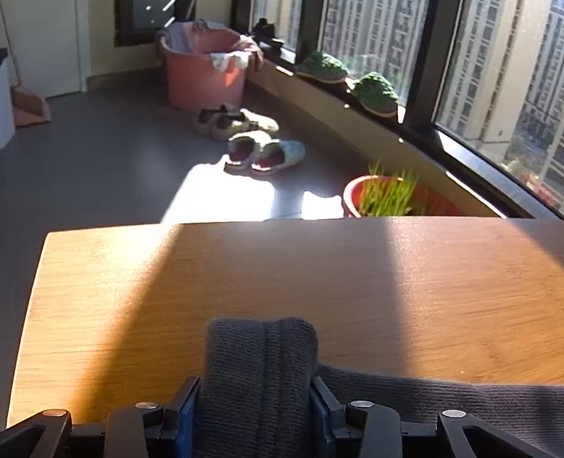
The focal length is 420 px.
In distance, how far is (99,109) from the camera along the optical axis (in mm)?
1825

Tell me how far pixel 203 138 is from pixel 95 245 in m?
1.48

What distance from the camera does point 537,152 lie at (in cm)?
106.2

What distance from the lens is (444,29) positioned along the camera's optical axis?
1.16 m

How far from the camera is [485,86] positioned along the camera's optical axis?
1151 millimetres

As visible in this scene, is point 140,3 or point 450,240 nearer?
point 450,240

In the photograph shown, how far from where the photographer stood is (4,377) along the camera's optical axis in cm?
72.0

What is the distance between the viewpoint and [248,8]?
2161 millimetres

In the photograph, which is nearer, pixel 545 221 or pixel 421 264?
pixel 421 264

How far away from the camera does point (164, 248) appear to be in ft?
0.78

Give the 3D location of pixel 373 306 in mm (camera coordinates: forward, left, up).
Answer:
(224, -50, -41)

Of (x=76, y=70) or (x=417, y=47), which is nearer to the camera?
(x=417, y=47)

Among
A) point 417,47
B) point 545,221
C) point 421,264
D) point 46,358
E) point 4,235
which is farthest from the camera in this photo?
point 417,47

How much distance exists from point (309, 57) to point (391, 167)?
646mm

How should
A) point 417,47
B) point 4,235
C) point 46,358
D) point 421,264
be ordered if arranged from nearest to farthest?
point 46,358 → point 421,264 → point 4,235 → point 417,47

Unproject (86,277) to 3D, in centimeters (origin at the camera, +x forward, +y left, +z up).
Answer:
(21.0, 10.4, -2.4)

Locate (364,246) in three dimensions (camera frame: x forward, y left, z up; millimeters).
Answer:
(267, -53, -10)

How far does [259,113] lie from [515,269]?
1660 mm

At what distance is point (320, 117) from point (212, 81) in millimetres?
482

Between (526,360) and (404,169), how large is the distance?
120.6 cm

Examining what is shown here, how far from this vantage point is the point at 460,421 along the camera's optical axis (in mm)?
86

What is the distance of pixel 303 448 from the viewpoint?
11.6 cm

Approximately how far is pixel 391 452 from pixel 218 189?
4.316 feet
